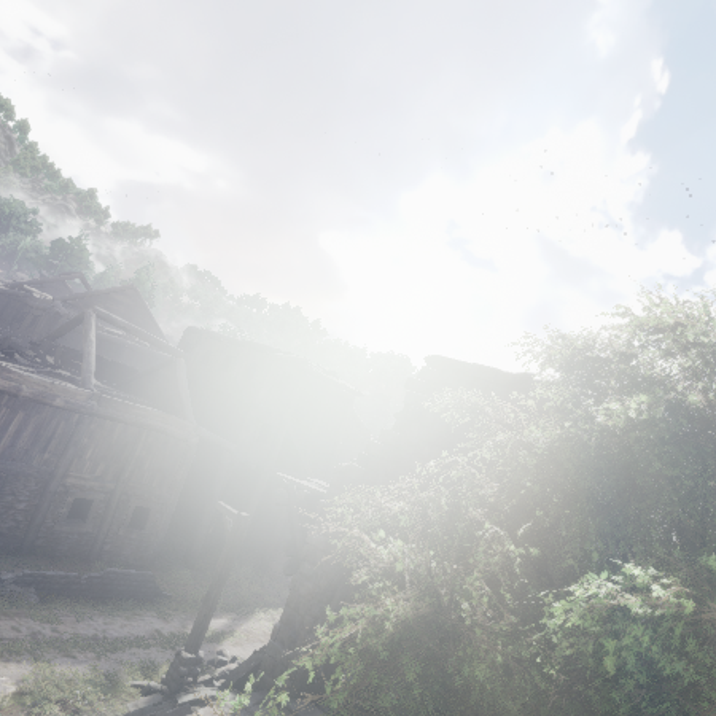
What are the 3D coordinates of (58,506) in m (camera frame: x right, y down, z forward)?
(-10.90, 5.35, 21.10)

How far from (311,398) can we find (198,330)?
8087mm

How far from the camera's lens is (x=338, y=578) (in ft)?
48.6

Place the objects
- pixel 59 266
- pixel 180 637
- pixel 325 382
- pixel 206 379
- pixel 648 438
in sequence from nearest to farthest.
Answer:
pixel 648 438 → pixel 180 637 → pixel 206 379 → pixel 325 382 → pixel 59 266

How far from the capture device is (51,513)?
826 inches

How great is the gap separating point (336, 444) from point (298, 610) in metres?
16.7

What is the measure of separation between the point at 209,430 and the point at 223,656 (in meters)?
11.7

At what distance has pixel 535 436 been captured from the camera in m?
6.32

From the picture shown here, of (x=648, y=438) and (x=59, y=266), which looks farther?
(x=59, y=266)

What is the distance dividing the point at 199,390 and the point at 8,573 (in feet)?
44.2

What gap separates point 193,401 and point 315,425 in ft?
22.7

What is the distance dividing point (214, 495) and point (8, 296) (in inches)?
1018

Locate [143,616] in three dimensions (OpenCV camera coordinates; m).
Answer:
(-6.84, 8.36, 18.79)

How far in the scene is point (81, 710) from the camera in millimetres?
13388

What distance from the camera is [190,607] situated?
20888 mm

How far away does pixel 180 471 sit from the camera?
79.5ft

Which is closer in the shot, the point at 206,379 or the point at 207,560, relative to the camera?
the point at 207,560

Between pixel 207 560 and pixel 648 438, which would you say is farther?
pixel 207 560

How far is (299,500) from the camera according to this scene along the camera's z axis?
17480 mm

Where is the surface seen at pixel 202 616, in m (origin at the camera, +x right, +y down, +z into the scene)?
(-3.97, 6.77, 14.99)

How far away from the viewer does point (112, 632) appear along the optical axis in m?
17.1

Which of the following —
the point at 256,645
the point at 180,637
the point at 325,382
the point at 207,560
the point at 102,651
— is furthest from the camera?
the point at 325,382

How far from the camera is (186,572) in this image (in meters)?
23.8
